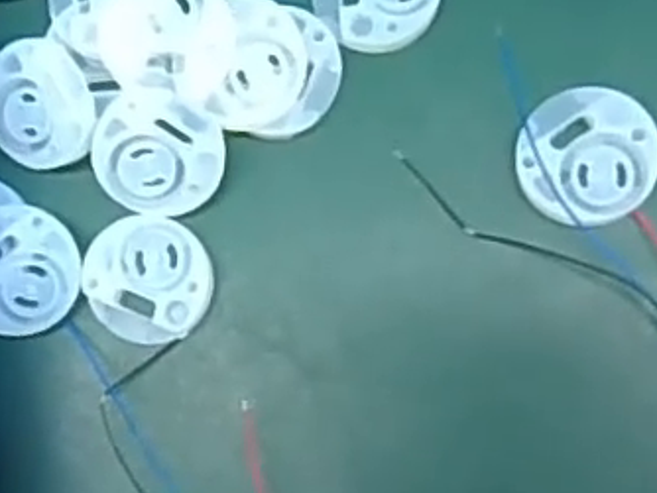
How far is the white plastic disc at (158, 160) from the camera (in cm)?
23.1
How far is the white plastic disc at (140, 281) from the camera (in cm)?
23.9
